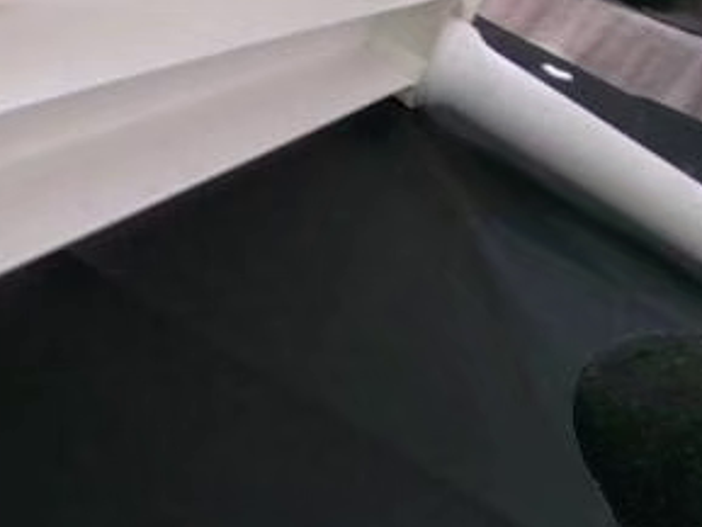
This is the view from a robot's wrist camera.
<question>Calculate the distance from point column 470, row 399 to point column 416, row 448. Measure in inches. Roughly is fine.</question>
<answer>2in.</answer>
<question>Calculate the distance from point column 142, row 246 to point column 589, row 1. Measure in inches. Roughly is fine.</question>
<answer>36in.</answer>
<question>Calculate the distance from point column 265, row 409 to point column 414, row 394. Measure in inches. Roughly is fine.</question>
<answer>3in.</answer>
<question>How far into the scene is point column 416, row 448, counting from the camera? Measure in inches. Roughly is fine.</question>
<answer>14in.</answer>
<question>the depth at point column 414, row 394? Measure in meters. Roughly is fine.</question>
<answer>0.38m.</answer>
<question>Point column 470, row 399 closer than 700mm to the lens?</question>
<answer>Yes.</answer>
